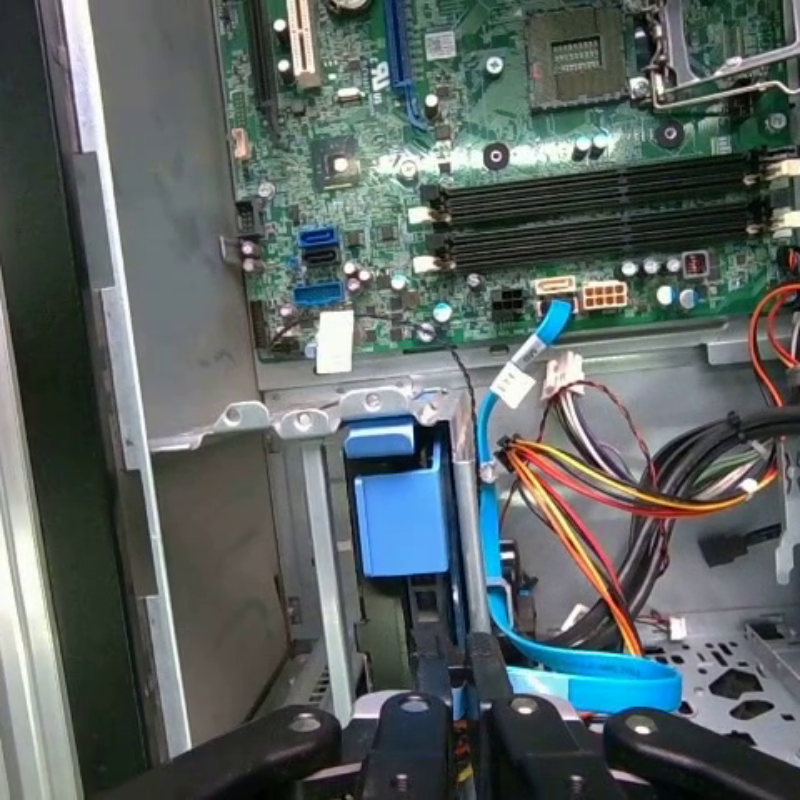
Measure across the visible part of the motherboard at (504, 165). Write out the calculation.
Actual size ≈ 24.4 cm
Endpoints: (234, 180), (793, 150)
Size in pixels = √((793 - 234)² + (180 - 150)²) = 560 px
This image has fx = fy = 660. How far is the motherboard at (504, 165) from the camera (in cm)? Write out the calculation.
Distance from the camera = focal length · actual size / size in pixels = 660 · 24.4 / 560 = 28.8 cm
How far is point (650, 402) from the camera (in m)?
0.307
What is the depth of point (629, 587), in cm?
25.0
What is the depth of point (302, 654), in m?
0.319
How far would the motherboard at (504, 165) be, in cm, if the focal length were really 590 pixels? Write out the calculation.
Distance from the camera = focal length · actual size / size in pixels = 590 · 24.4 / 560 = 25.7 cm
